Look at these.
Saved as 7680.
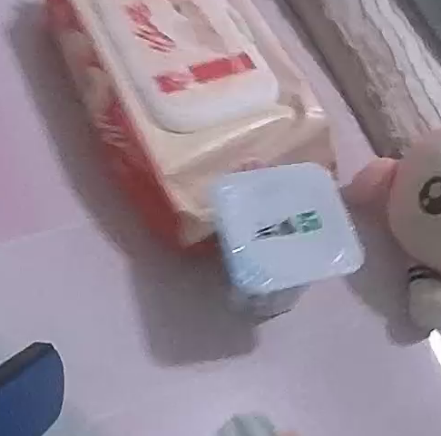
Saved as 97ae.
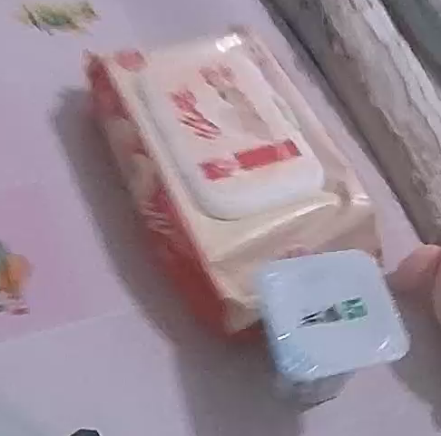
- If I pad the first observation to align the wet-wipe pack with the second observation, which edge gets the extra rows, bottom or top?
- top
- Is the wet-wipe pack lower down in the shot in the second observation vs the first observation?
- yes
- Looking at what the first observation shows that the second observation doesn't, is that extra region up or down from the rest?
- down
